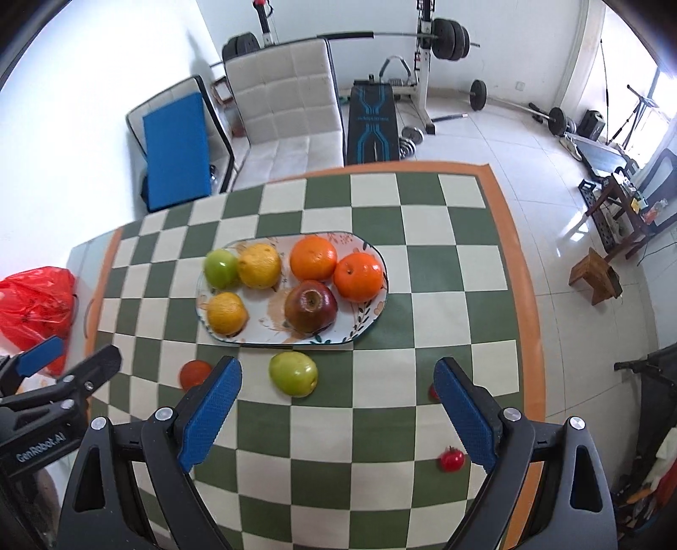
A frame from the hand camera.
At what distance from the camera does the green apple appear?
About 0.285m
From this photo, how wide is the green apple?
About 0.059m
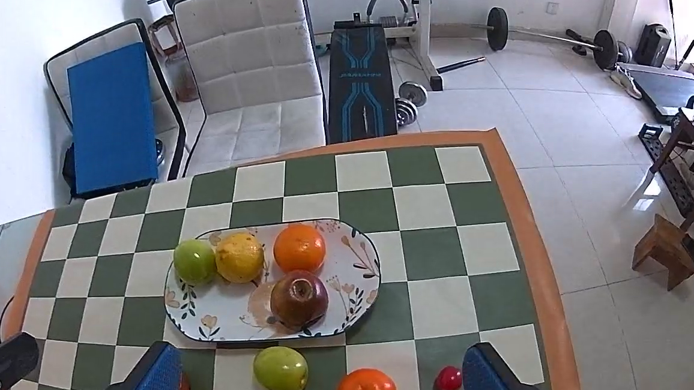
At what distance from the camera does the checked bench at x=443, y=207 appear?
About 0.504m
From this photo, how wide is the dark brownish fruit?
About 0.064m
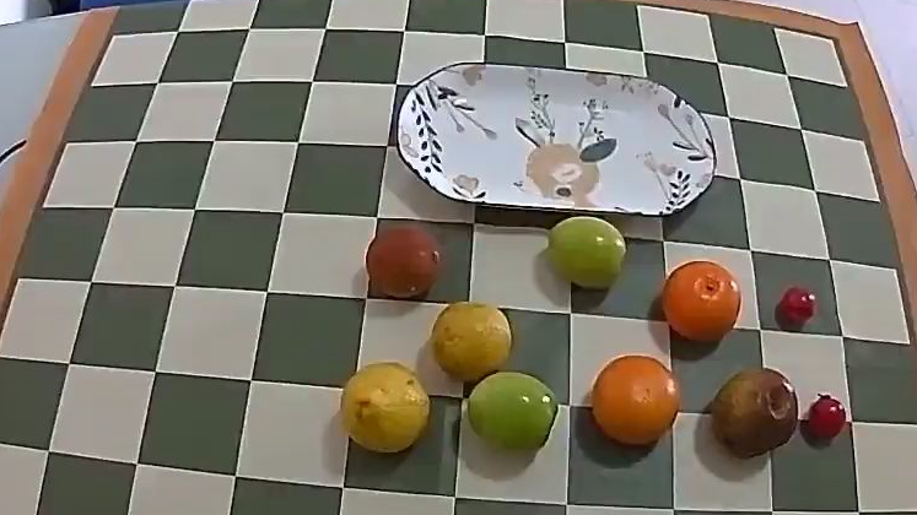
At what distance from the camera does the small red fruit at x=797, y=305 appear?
About 0.570m
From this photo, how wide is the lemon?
About 0.060m
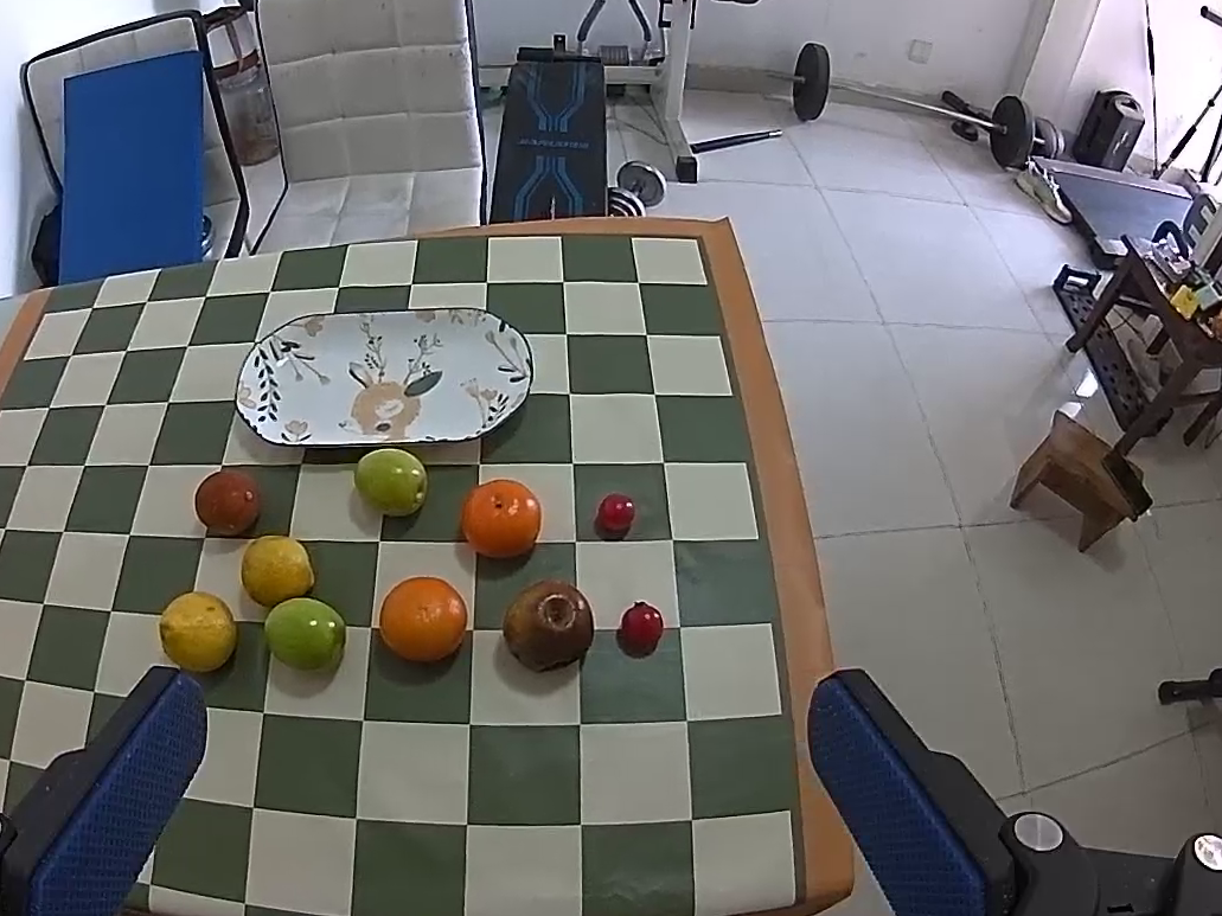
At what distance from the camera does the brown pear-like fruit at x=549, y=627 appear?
About 0.499m
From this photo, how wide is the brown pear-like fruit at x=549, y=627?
About 0.065m
